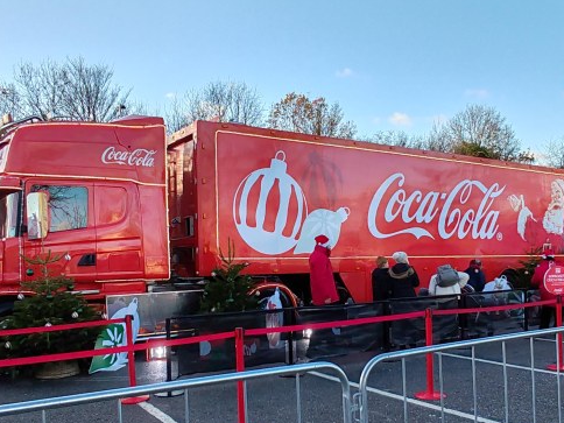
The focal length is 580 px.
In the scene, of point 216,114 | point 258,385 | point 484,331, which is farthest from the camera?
point 216,114

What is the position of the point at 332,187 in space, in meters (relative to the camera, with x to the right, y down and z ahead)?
(0.95, -0.42, 10.71)

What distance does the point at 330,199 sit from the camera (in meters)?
10.6

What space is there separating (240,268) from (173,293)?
1.13m

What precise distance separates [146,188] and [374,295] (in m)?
4.43

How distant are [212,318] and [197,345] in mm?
441

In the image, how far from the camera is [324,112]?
40548 mm

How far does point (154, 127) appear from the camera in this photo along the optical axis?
942 cm

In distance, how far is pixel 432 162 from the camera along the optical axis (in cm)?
1221

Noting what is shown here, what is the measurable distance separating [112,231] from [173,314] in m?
1.57

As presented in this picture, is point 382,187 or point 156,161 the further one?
point 382,187

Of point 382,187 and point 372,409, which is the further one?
point 382,187

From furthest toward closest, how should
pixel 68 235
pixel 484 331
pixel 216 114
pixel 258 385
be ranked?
pixel 216 114 → pixel 484 331 → pixel 68 235 → pixel 258 385

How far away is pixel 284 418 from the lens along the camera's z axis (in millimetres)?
5867

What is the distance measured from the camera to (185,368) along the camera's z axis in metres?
7.53

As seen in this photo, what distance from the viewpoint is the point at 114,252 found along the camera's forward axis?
902 centimetres

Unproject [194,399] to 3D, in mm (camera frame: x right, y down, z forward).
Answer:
(-1036, 2225, 6713)

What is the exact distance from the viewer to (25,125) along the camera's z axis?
8.90 m

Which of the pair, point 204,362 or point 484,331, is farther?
point 484,331

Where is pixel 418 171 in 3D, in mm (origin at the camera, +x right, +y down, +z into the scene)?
(2828, -788, 11933)

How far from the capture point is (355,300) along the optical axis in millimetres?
10810

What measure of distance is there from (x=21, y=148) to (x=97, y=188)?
115cm

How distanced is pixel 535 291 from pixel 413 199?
12.0ft
